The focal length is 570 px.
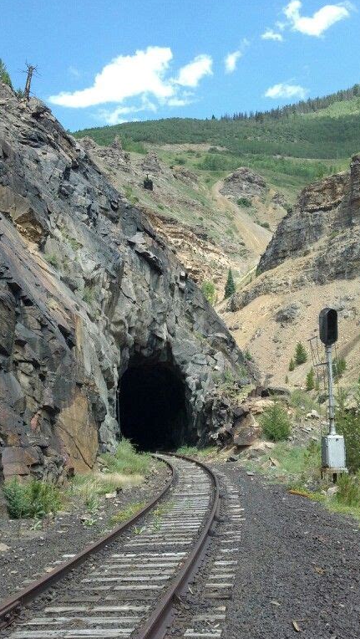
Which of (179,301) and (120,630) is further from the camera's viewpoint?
(179,301)

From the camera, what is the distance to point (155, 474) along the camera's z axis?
62.8 feet

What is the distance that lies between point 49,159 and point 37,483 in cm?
1883

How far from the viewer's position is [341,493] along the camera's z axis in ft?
37.8

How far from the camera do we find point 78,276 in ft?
73.9

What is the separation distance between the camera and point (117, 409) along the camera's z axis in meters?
31.5

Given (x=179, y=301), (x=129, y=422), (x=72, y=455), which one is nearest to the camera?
(x=72, y=455)

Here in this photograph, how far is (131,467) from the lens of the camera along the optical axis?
18339mm

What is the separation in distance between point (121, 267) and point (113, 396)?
6629mm

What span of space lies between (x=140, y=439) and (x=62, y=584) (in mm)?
43504

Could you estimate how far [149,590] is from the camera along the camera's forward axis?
18.4ft

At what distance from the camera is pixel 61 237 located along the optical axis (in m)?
22.8

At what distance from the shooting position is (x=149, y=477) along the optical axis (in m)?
18.3

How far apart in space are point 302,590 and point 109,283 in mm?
20932

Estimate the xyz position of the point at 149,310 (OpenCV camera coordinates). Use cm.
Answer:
(-164, -47, 3033)

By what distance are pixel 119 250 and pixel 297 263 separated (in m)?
44.2

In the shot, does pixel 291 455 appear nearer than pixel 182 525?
No

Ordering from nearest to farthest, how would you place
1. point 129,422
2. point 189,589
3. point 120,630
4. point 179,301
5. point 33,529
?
point 120,630 → point 189,589 → point 33,529 → point 179,301 → point 129,422

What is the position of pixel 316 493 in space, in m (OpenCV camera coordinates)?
(3.00, 3.82, 12.64)

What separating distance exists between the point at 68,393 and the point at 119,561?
341 inches

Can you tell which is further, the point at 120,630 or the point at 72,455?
the point at 72,455

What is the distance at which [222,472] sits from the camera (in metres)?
18.5

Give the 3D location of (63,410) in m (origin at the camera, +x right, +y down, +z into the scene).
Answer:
(-3.02, 2.34, 14.74)
